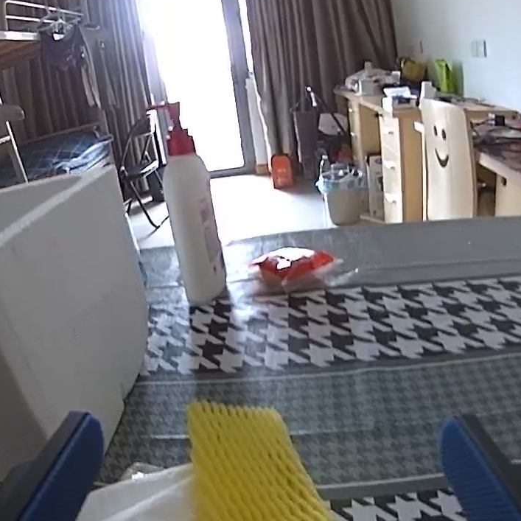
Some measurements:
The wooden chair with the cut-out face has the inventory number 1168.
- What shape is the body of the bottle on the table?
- Roughly cylindrical
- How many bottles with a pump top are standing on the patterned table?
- One
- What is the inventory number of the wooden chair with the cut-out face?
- 1168
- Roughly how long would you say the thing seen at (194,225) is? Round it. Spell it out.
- Nineteen centimetres
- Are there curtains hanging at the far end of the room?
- Yes, curtains hang on both sides of the bright glass door.
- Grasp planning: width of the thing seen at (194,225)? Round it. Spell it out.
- Four centimetres
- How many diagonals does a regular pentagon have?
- A regular pentagon has five diagonals.
